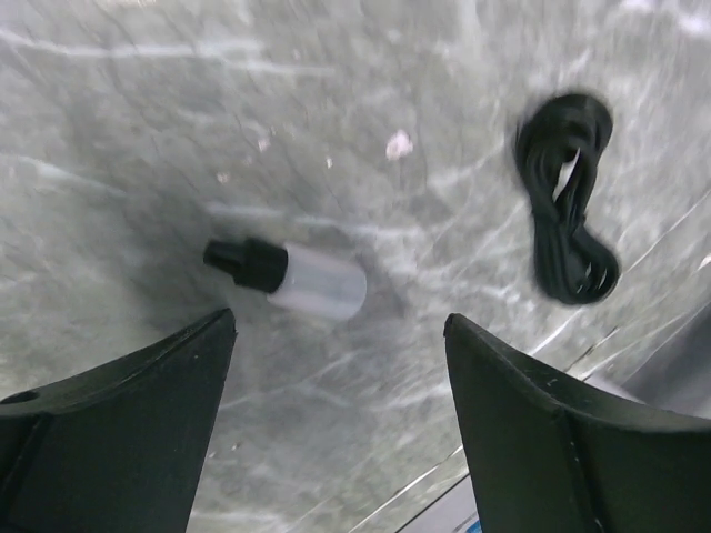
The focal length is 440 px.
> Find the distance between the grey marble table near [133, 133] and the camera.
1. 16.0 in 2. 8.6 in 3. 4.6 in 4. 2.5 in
3. 4.6 in
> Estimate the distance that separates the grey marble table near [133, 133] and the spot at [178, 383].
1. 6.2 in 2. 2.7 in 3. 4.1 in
2. 2.7 in
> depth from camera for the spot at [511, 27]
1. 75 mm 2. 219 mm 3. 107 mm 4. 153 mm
4. 153 mm
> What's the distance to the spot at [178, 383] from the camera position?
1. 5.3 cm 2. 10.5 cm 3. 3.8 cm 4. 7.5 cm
2. 10.5 cm
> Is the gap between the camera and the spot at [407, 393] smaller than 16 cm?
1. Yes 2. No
2. No
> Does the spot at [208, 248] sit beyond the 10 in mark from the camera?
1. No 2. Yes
1. No
